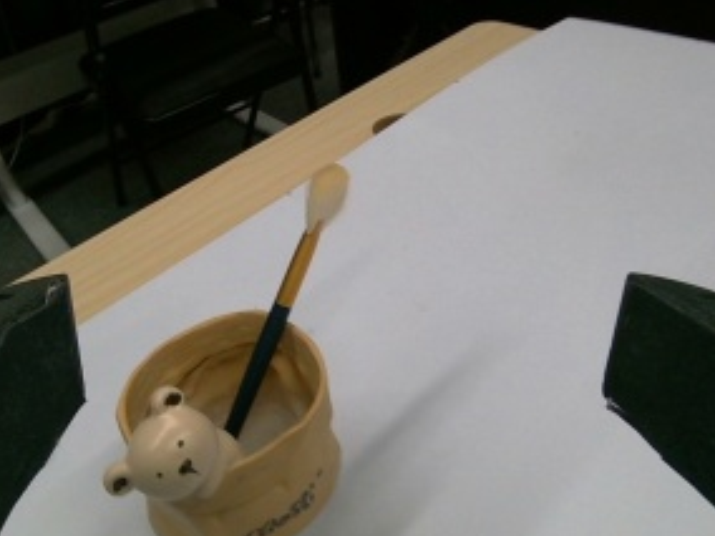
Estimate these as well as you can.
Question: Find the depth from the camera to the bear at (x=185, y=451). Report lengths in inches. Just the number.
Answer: 6

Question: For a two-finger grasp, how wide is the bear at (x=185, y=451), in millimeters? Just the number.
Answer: 30

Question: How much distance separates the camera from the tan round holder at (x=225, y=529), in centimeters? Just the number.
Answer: 19

